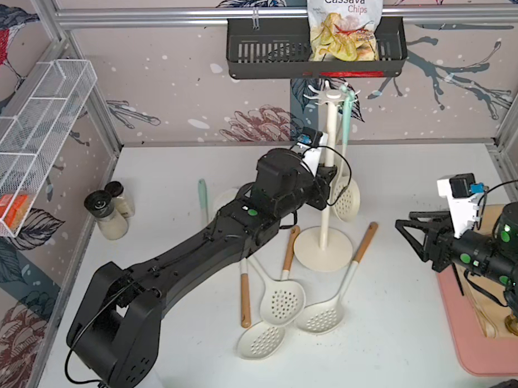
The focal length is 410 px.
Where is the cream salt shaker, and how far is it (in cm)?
(124, 208), 102.7 cm
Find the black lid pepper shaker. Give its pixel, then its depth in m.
(98, 203), 0.957 m
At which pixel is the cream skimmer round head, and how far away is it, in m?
(264, 339), 0.848 m
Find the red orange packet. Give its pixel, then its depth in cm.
(12, 209), 66.5 cm
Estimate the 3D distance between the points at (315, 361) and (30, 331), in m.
0.616
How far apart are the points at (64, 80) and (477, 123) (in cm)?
114.7
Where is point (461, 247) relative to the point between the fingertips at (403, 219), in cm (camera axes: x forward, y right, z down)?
-9.5, 6.0, 3.2
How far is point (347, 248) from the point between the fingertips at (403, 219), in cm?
29.3
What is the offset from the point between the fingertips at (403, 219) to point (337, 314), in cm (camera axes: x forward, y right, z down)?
17.9, -9.2, 22.6
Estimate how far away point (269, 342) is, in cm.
83.5
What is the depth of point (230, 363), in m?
0.839
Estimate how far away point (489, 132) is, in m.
1.250
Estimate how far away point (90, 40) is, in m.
1.010
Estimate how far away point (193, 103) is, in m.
1.166
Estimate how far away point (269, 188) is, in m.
0.634
